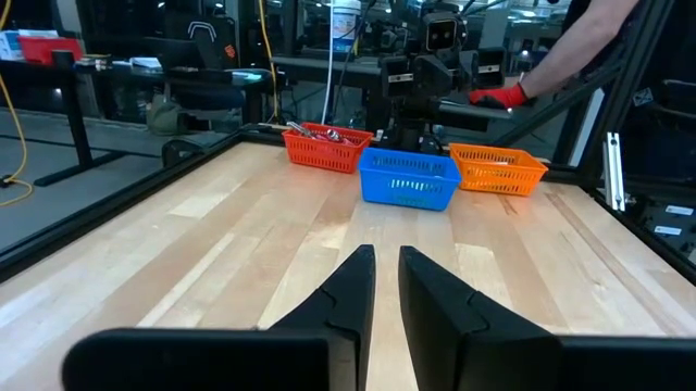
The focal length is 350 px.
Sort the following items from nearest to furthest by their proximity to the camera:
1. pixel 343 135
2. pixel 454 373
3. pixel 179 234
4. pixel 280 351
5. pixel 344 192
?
pixel 280 351 < pixel 454 373 < pixel 179 234 < pixel 344 192 < pixel 343 135

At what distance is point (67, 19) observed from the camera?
3.103 m

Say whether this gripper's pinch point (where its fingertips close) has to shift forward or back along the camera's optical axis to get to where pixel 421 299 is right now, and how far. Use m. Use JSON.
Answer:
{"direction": "back", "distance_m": 0.031}

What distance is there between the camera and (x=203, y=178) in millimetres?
580

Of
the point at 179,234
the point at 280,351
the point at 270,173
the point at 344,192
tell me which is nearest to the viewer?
the point at 280,351

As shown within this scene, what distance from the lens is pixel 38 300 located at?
0.303m

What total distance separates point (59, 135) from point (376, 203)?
4.099 m

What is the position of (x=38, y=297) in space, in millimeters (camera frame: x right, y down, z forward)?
(-276, 86, 307)

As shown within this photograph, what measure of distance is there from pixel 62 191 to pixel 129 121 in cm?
182.9

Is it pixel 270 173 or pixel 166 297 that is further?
pixel 270 173

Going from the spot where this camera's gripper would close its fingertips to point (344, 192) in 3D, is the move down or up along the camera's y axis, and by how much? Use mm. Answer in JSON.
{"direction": "up", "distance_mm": 30}

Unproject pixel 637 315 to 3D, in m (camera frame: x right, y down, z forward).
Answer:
(0.297, 0.121, 0.360)

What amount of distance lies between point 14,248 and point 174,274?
0.152m

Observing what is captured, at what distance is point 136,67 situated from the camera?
2.282 meters

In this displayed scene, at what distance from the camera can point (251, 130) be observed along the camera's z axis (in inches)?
31.90

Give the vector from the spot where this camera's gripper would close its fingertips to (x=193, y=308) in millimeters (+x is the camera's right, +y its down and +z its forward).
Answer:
(-152, 80, 205)

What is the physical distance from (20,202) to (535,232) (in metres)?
2.860

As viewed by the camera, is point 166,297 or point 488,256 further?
point 488,256

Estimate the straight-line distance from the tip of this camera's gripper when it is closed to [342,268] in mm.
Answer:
26

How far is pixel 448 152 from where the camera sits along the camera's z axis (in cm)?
75.7

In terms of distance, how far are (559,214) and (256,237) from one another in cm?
48.3

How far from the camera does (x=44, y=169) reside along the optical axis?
263.4cm

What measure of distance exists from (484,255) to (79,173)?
3163 millimetres

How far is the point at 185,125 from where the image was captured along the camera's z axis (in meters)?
3.392

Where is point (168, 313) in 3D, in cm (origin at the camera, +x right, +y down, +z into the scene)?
(-16.1, 10.0, 30.6)

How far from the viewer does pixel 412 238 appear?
464mm

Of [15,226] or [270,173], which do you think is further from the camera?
[15,226]
